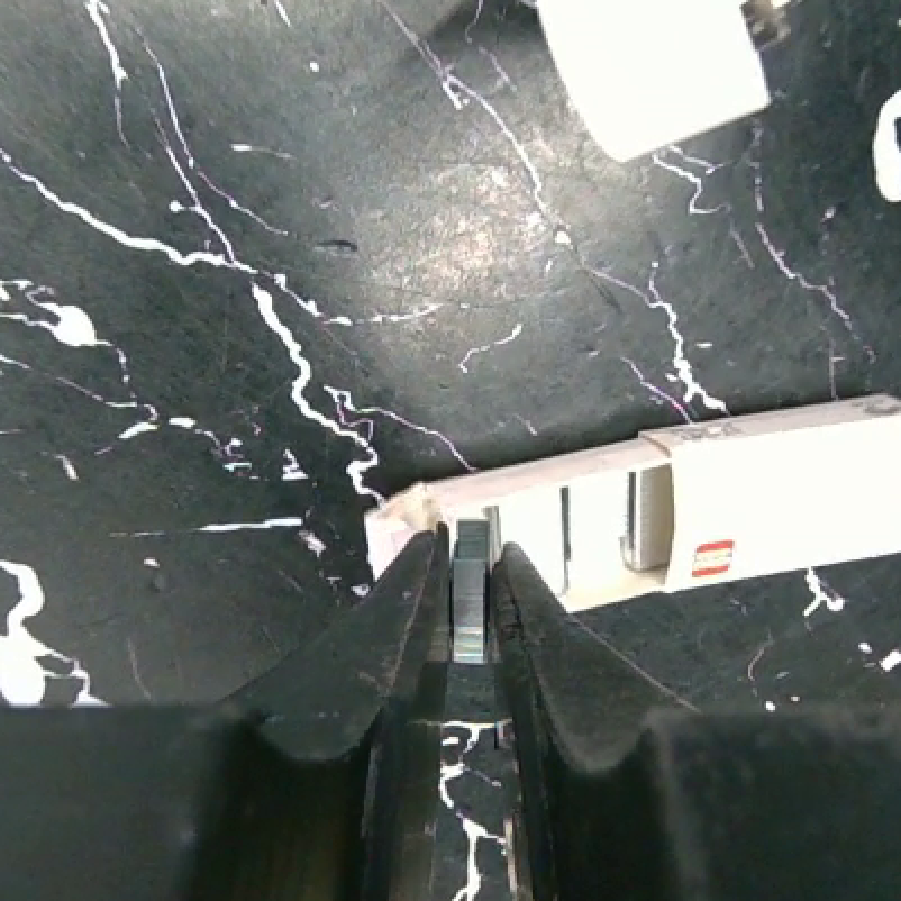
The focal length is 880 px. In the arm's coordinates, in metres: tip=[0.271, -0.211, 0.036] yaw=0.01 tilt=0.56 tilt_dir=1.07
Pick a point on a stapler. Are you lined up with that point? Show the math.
Stapler: at (650, 14)
Spot straight below the gripper: (440, 512)
Gap right in the image ≈ 0.002 m
Gap up in the image ≈ 0.080 m
Image right, in the arm's axes = (cos(yaw), sin(yaw)) = (cos(0.01), sin(0.01)) = (1.000, 0.010)
Image up, in the arm's axes = (-sin(yaw), cos(yaw)) = (-0.010, 1.000)
Move = gap right * image right + gap up * image up = 0.002 * (1.000, 0.010) + 0.080 * (-0.010, 1.000) = (0.001, 0.080) m
Target = tip + move = (0.271, -0.211) + (0.001, 0.080) = (0.272, -0.131) m
Length of the move = sqrt(0.001^2 + 0.080^2) = 0.080 m
Lined up (within 0.02 m)? 0.080 >= 0.02, so no
